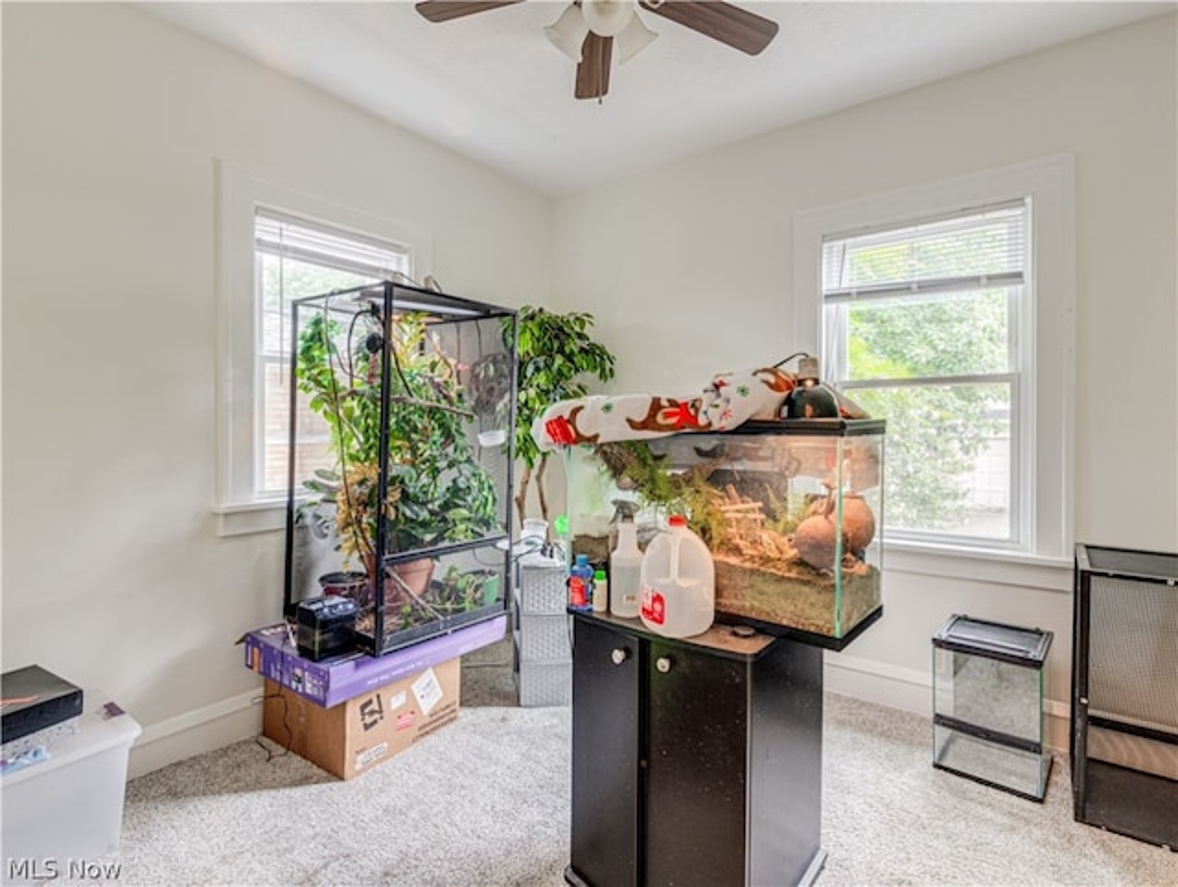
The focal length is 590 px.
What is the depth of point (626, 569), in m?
1.478
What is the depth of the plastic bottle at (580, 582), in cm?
155.0
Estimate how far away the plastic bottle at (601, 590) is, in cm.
151.8
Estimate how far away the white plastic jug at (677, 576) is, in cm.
136.1
